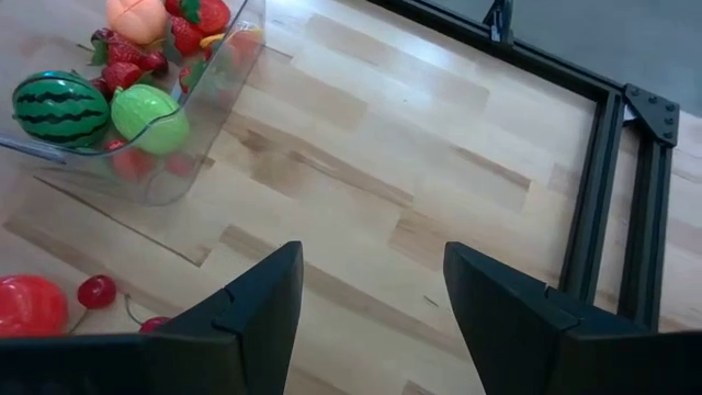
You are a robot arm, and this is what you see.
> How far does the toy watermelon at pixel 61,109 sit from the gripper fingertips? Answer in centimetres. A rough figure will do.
The fingertips are 29 centimetres from the toy watermelon at pixel 61,109.
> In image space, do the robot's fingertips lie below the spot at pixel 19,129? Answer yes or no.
Yes.
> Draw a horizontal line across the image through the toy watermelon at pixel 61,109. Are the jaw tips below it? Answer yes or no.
Yes.
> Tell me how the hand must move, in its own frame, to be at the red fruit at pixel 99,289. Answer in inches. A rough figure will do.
The hand-frame displacement from the fingertips to the red fruit at pixel 99,289 is 8 inches to the left, 4 inches down and 5 inches forward.
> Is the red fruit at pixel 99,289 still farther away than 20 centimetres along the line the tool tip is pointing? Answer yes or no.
No
